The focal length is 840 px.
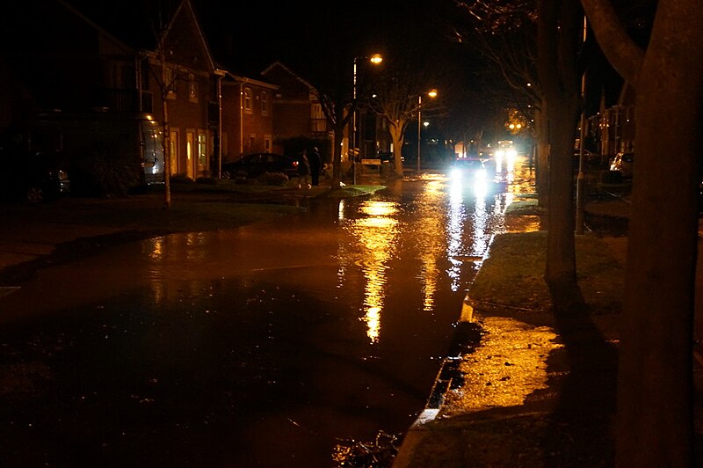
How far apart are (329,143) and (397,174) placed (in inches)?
205

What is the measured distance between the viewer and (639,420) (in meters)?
4.17

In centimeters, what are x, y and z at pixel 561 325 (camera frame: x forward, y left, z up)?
(960, -240, -104)

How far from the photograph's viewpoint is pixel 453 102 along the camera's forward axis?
244ft

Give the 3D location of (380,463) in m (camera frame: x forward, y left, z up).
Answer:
(5.62, -0.20, -1.52)

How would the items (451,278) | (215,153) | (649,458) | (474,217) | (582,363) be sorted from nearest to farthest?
1. (649,458)
2. (582,363)
3. (451,278)
4. (474,217)
5. (215,153)

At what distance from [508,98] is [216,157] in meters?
15.5

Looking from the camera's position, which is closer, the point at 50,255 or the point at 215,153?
the point at 50,255

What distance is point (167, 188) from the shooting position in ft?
74.3

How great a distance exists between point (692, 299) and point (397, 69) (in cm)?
5078

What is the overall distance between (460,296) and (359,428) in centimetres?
571

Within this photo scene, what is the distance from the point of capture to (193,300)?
11031 millimetres

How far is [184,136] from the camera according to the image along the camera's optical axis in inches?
1618

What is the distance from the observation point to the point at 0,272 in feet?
42.1

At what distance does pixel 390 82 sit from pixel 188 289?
4384cm

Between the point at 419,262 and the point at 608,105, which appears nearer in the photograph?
the point at 419,262

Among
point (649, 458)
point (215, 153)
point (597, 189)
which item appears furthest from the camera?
point (215, 153)

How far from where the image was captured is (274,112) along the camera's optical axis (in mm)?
63469

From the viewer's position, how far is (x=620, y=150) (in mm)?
69562

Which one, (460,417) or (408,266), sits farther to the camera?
(408,266)

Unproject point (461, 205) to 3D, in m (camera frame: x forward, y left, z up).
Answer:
(28.64, -3.75, 0.97)

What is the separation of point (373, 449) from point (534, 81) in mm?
21656

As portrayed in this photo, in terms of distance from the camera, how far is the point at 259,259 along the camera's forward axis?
48.8 feet
